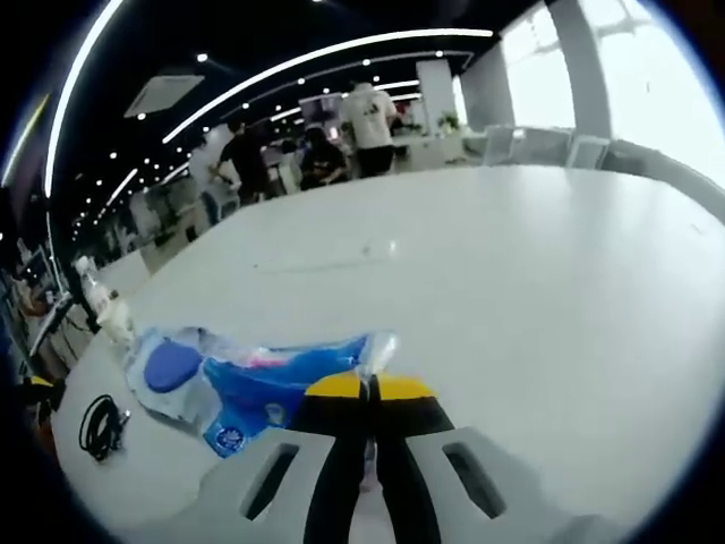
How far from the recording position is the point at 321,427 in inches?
2.50

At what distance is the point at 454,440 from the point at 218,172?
11.385 ft

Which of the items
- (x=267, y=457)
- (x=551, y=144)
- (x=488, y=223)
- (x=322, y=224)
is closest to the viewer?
(x=267, y=457)

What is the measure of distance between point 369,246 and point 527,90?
4.062m

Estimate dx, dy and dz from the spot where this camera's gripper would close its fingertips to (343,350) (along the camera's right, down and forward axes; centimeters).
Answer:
(-2.4, -0.9, 0.0)

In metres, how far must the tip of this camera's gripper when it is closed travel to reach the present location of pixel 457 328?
0.088

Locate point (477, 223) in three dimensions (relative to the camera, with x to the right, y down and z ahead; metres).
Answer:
(0.174, -0.069, 0.347)

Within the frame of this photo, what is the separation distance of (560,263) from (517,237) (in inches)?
3.23

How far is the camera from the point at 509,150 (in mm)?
1804

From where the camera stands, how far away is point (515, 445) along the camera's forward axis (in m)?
0.092

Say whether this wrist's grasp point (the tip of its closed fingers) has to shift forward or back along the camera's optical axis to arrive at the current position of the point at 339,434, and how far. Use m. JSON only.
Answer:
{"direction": "back", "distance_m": 0.067}

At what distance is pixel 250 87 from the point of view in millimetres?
3420

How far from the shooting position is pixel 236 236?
1.962 feet

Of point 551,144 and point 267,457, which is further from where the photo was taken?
point 551,144

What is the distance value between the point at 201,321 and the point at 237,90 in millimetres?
4588

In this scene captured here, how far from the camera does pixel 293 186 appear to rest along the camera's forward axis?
12.315 ft

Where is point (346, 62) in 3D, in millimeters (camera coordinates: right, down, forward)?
(-430, -4145, 3539)

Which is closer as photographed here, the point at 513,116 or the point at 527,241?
the point at 527,241

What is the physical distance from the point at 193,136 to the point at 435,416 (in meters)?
6.211

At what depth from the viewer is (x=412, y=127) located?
5.032m

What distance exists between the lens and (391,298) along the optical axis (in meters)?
0.242

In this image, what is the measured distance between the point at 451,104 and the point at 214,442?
19.310 ft

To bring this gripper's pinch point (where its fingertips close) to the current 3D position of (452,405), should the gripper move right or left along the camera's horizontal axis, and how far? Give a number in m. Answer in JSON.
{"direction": "right", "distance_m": 0.044}

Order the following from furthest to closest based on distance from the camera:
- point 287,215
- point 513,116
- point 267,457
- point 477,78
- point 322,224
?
point 477,78
point 513,116
point 287,215
point 322,224
point 267,457

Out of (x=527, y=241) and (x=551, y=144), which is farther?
(x=551, y=144)

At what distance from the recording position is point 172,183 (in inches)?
144.60

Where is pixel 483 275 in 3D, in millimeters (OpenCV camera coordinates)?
(125, 9, 238)
